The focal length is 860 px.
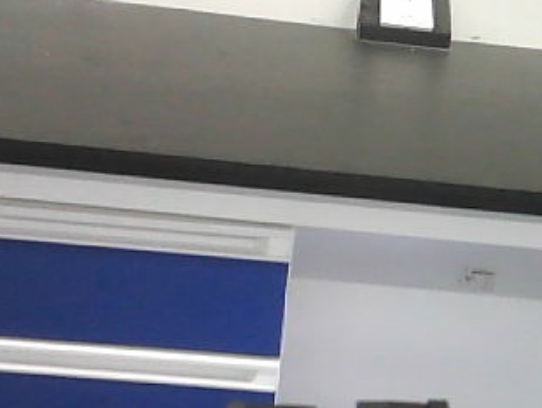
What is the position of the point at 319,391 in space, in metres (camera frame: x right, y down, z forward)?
(0.072, 0.284, 1.293)

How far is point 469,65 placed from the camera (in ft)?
4.08

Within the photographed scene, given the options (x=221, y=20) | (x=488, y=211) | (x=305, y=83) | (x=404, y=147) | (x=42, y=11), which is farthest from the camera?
(x=221, y=20)

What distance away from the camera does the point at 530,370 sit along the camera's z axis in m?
1.26

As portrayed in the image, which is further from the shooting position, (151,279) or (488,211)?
(151,279)

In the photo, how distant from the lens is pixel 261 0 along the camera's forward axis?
1.42 metres

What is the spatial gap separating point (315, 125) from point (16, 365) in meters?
0.39

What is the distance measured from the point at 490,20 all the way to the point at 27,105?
2.769 ft

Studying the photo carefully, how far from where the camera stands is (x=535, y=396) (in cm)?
128.2

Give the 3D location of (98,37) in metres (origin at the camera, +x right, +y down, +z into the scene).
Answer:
(-0.225, -0.217, 1.169)

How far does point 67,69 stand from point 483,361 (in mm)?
717

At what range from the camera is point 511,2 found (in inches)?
55.42

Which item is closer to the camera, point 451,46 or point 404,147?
point 404,147

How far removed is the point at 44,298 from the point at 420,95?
499 mm

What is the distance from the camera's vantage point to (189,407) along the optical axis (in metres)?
0.90

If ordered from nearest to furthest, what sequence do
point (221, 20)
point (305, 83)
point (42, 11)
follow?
point (305, 83)
point (42, 11)
point (221, 20)

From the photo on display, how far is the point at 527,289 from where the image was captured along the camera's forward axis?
1216mm

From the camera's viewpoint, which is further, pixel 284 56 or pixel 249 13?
pixel 249 13

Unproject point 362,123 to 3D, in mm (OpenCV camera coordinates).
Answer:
(97, -85, 915)

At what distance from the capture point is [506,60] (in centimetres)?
131.5

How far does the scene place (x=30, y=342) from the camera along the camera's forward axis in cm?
88.1

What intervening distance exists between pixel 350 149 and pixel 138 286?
9.68 inches

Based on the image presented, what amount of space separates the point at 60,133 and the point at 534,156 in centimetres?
46.0
